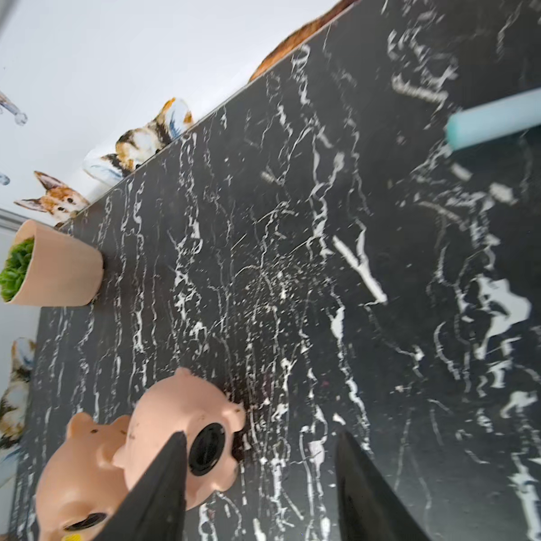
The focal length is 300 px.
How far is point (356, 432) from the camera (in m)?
0.26
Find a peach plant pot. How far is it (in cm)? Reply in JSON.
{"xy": [65, 269], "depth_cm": 50.4}
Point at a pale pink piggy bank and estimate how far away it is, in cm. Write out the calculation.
Location: (182, 402)
Endpoints: (132, 418), (237, 464)
Apparent size = sqrt((237 - 132)^2 + (464 - 418)^2) = 115 px
Actual size ≈ 10.9 cm
Depth = focal length * actual size / apparent size = 300 * 10.9 / 115 = 28.4 cm
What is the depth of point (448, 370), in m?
0.23
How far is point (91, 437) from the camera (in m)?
0.36
